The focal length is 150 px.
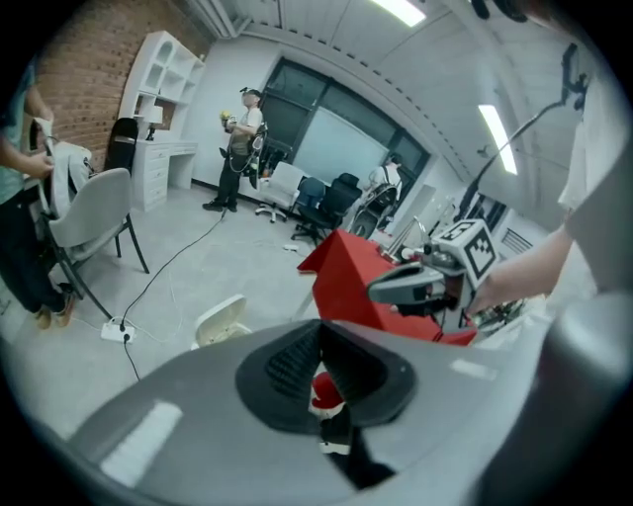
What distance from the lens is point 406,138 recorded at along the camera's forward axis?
2.45 m

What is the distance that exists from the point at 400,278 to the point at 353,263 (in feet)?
0.95

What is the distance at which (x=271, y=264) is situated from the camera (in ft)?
4.73

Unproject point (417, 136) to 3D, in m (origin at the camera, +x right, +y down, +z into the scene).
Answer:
(2.055, -2.266, 2.276)

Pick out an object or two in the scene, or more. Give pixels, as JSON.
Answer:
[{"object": "pale lid", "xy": [223, 321]}]

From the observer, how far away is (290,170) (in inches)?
86.65

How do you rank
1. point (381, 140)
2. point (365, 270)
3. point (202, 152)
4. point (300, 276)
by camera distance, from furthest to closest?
point (381, 140) > point (202, 152) > point (300, 276) > point (365, 270)

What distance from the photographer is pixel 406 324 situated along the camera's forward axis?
1.111 feet

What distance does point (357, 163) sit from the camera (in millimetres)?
2623

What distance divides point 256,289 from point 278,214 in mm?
1618

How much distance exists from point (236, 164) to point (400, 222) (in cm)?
324.0

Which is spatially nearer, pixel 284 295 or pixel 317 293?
pixel 317 293

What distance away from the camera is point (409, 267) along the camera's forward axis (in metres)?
0.21

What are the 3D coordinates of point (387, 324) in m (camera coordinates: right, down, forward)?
(0.167, 0.184, 0.312)

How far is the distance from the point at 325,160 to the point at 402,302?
2875mm

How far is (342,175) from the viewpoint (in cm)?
202.2

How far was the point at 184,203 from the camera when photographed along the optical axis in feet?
4.98

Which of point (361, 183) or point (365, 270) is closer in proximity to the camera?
point (365, 270)
